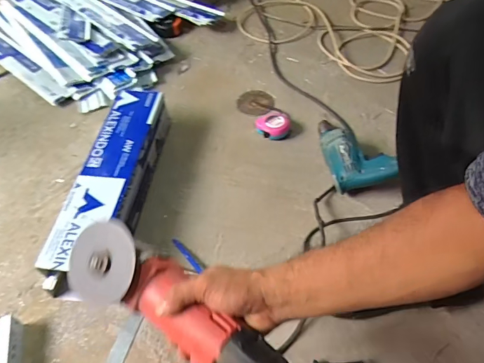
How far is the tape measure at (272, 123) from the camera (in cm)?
93.3
